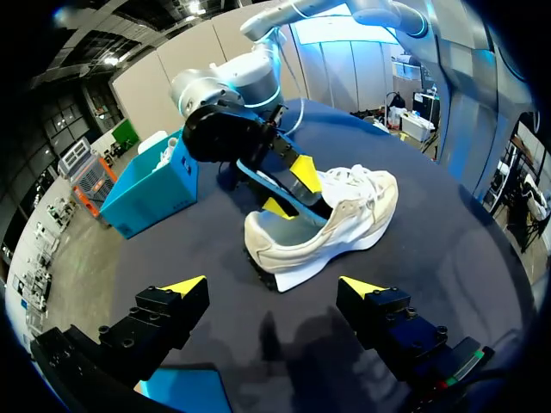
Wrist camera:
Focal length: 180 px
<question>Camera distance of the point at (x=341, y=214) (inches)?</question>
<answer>Approximately 8.1 inches.</answer>
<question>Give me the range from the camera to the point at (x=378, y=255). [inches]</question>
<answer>Somewhere near 9.8 inches.</answer>
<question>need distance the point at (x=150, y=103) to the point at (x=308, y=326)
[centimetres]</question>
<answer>I'd say 277.2 centimetres.</answer>
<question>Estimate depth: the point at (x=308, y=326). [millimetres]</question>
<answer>210 millimetres from the camera.</answer>
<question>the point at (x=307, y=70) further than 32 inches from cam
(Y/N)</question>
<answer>Y</answer>
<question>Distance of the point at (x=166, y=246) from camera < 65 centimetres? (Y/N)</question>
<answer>Y</answer>
